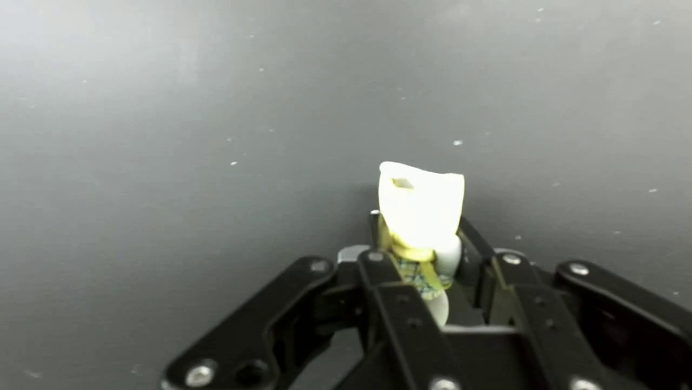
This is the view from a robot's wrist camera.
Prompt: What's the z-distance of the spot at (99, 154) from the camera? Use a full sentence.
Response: The picture puts the spot at (99, 154) at a depth of 9.0 inches.

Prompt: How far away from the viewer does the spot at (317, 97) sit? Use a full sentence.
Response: The spot at (317, 97) appears at a camera distance of 8.4 inches.

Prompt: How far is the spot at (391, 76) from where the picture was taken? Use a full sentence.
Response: The picture puts the spot at (391, 76) at a depth of 8.2 inches.

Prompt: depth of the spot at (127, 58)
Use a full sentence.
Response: In this image, the depth of the spot at (127, 58) is roughly 8.6 inches.

